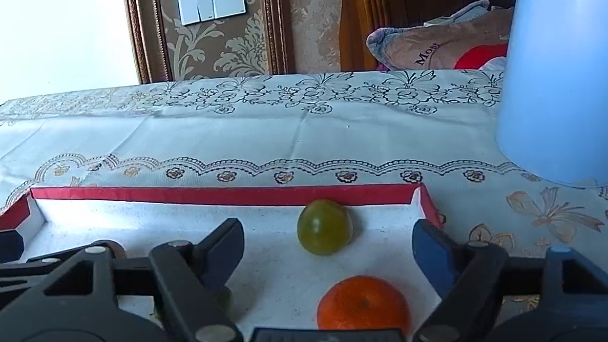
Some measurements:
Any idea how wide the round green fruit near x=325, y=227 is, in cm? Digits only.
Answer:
3.5
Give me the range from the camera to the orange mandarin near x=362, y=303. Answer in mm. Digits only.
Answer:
160
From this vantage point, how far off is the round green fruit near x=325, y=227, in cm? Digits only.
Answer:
22.1
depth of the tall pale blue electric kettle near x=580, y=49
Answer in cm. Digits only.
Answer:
24.9
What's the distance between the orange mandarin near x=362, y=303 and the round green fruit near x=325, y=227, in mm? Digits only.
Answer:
66
